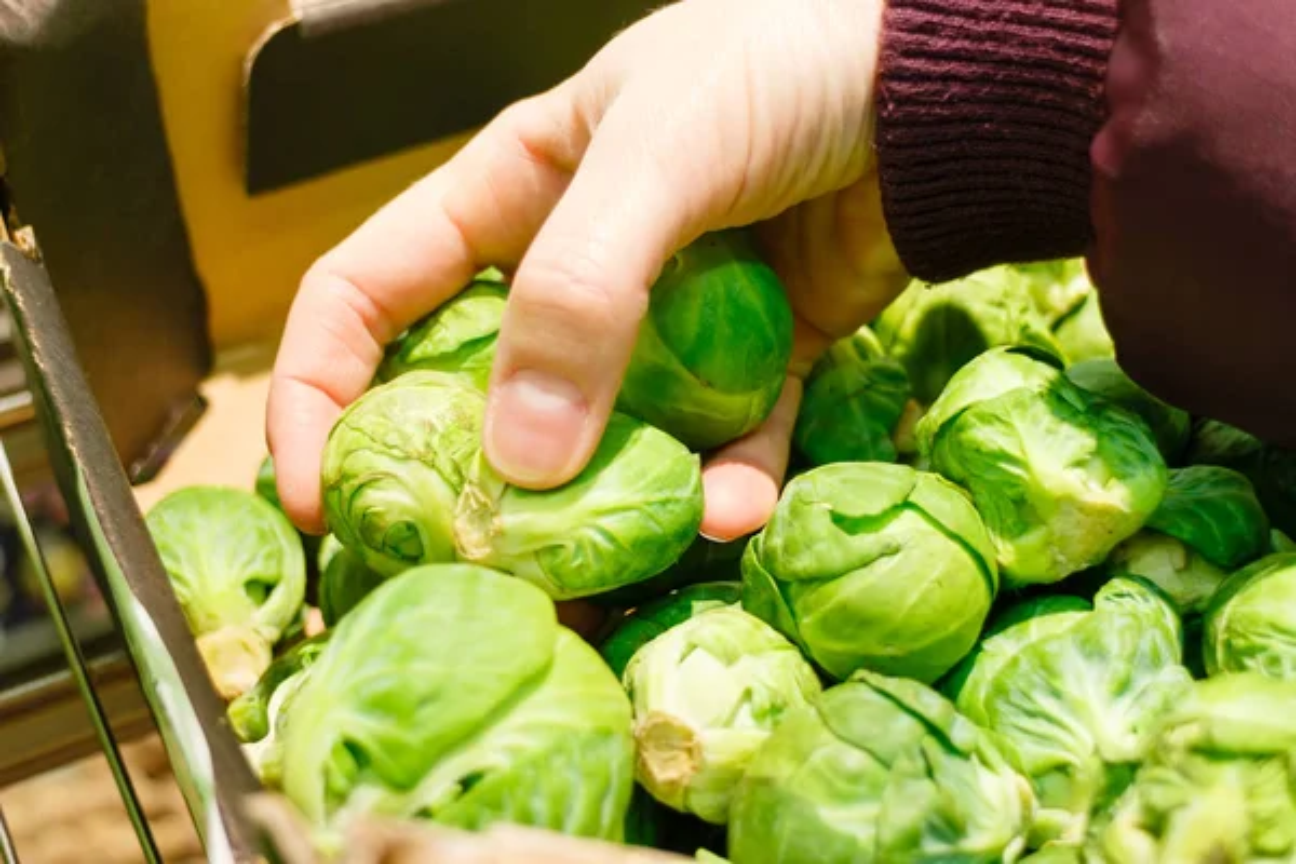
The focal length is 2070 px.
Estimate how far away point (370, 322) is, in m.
0.347
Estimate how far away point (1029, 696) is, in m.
0.288
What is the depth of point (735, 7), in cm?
32.5
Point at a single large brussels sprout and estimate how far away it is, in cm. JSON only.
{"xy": [461, 711], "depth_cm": 25.6}
